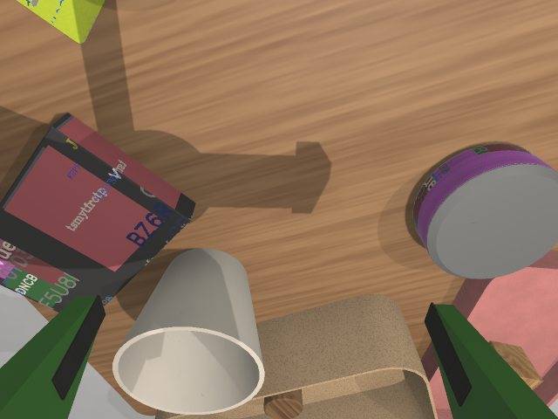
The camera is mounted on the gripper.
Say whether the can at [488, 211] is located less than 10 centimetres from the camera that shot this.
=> Nope.
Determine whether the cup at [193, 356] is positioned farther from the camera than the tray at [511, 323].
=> Nope.
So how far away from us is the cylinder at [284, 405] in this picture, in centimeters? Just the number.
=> 32.4
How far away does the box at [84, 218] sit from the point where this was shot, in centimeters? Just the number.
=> 22.5
